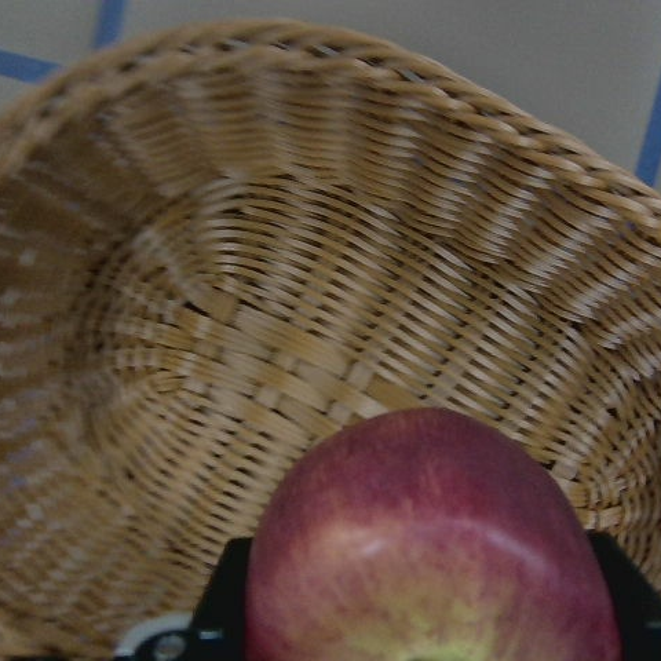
Operator: How far apart are the jaw tips and the apple, in cm?
Robot: Roughly 4.7 cm.
Operator: How much further along its pointing direction must the tool tip go to reach the level of the basket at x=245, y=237, in cm?
Robot: Roughly 10.7 cm.
Operator: For a straight-on approach to the basket, what lateral and vertical repositioning does the gripper need first, in cm?
Robot: 6.2 cm to the left, then 8.7 cm up.
